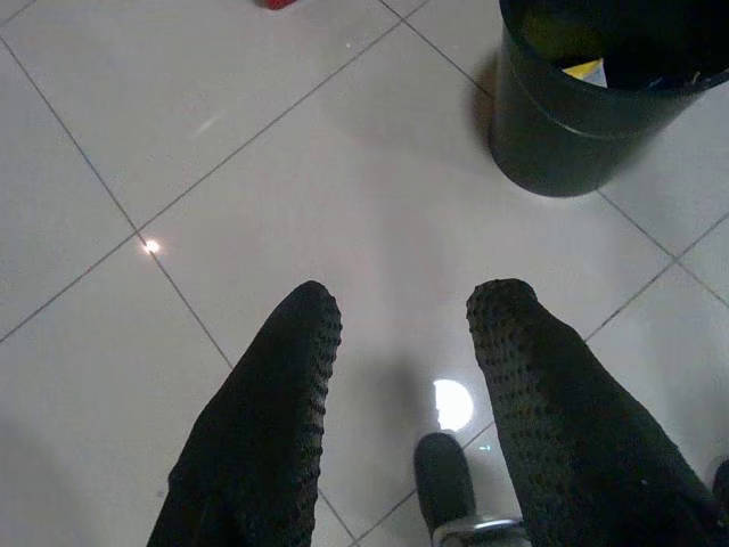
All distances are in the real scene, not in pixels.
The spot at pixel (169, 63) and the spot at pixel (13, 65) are 12.5 in apart.
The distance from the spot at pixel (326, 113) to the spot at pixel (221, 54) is 9.2 in.
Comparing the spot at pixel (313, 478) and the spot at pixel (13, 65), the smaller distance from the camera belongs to the spot at pixel (313, 478).
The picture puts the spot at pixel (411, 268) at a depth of 25.7 in.
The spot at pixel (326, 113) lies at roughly 28.9 in from the camera.
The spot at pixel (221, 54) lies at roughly 31.3 in from the camera.
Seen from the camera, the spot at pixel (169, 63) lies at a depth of 31.8 in.
